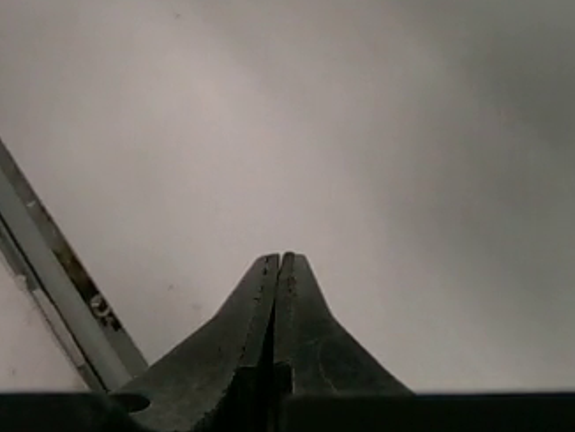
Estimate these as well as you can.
Q: How far back from the lens is the spot at (388, 355)? No need to be exact. Tell me briefly.
A: Depth: 0.24 metres.
Q: Which of these is closer to the viewer: the spot at (157, 387) or the spot at (67, 240)? Answer in a sentence.
A: The nearer one is the spot at (157, 387).
Q: Find the distance between the spot at (67, 39) and the camera. No need to be exact. Tell me briefly.
A: Around 0.30 metres.
Q: Tell me if the spot at (238, 291) is beyond 0.06 metres from the camera.
A: yes
Q: Not the pixel distance, the real one: how far is the spot at (388, 355) from the spot at (157, 387)? No need to be exact. Answer in a sentence.
A: I'd say 0.17 metres.
Q: What distance separates the spot at (164, 106) from the camera? No need to be exact. Tell me briefly.
A: Maybe 0.28 metres.
